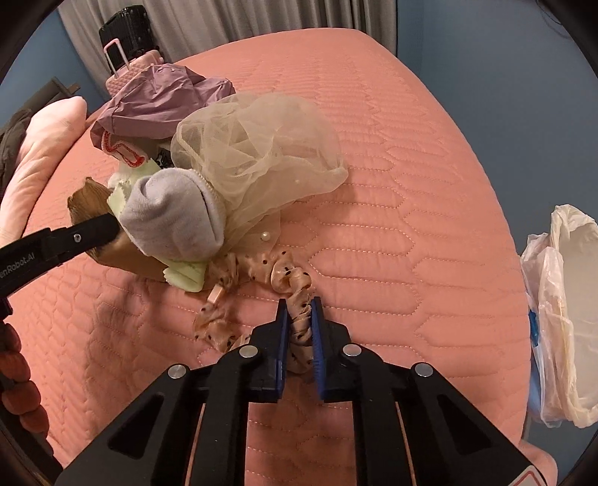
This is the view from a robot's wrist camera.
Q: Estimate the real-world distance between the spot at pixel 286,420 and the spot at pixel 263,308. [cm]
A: 6.2 centimeters
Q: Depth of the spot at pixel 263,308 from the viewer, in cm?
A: 12.0 centimeters
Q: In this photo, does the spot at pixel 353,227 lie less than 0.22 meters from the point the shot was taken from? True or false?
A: True
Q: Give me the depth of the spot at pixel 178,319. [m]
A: 0.120 meters
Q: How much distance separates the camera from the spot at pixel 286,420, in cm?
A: 9.3 centimeters
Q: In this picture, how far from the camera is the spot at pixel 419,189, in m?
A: 0.148 meters
